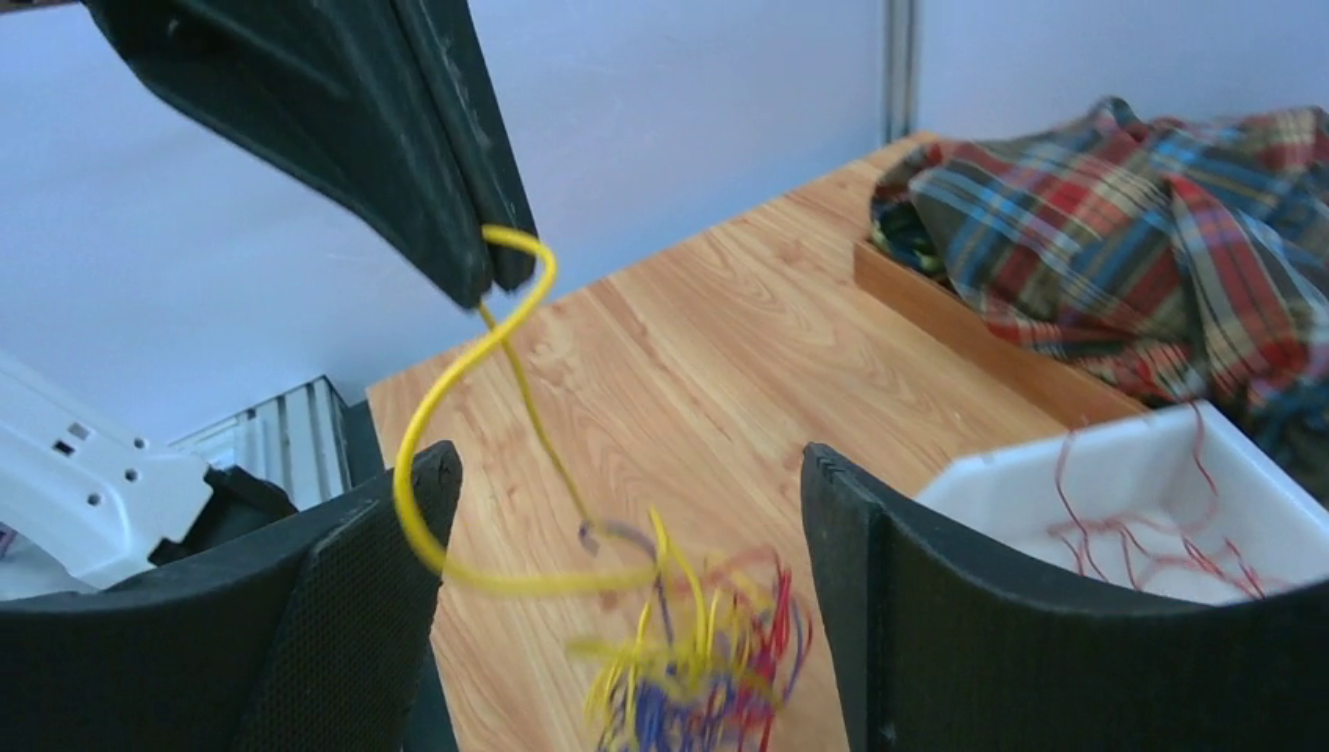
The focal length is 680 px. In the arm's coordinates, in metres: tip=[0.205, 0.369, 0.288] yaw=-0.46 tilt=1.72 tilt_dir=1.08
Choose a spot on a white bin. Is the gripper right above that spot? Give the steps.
White bin: pixel (1132, 477)
Spot straight below the gripper: below the image
Gap right in the image ≈ 0.238 m
Gap up in the image ≈ 0.149 m
Image right, in the arm's axes = (cos(yaw), sin(yaw)) = (cos(-0.46), sin(-0.46)) = (0.896, -0.444)
Image up, in the arm's axes = (-sin(yaw), cos(yaw)) = (0.444, 0.896)
Move = gap right × image right + gap up × image up = 0.238 × (0.896, -0.444) + 0.149 × (0.444, 0.896) = (0.279, 0.028) m
New position = tip + move = (0.205, 0.369) + (0.279, 0.028) = (0.484, 0.397) m
Length of the move = √(0.279² + 0.028²) = 0.280 m
Lined up (within 0.02 m)? 0.280 ≥ 0.02, so no
